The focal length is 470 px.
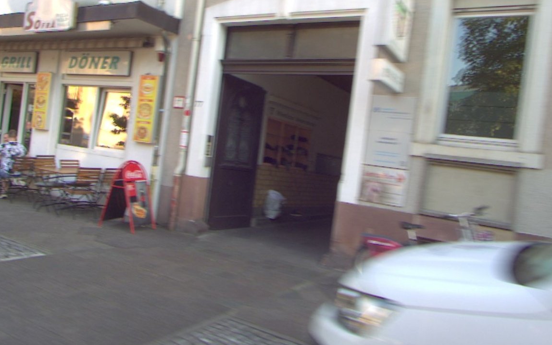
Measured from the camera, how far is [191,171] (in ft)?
26.6

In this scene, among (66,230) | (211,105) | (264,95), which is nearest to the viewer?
(66,230)

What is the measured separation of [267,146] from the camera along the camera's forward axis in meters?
9.96

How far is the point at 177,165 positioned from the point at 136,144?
112 cm

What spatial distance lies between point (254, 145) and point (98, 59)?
11.8ft

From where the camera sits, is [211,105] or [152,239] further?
[211,105]

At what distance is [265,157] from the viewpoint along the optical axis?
413 inches

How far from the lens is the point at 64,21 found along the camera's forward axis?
8388mm

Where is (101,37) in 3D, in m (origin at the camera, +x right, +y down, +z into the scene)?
(-3.53, -2.60, 9.45)

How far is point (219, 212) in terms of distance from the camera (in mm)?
8485

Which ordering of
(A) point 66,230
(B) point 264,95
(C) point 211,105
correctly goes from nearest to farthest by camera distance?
1. (A) point 66,230
2. (C) point 211,105
3. (B) point 264,95

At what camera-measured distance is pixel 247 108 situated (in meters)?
9.07

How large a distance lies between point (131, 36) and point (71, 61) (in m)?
1.91

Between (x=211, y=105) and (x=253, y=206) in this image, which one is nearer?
(x=211, y=105)

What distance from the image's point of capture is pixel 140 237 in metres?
7.39

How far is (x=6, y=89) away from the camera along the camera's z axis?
458 inches

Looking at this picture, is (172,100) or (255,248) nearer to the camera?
(255,248)

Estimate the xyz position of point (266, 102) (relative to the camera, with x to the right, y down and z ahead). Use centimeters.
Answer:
(-22, -137, 965)

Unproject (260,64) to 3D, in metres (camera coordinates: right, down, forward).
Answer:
(-0.27, -1.69, 7.73)

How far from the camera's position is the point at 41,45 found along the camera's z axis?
1021 cm

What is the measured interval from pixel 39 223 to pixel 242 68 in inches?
162

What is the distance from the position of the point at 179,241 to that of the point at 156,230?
93 cm

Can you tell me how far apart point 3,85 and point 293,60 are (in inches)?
321
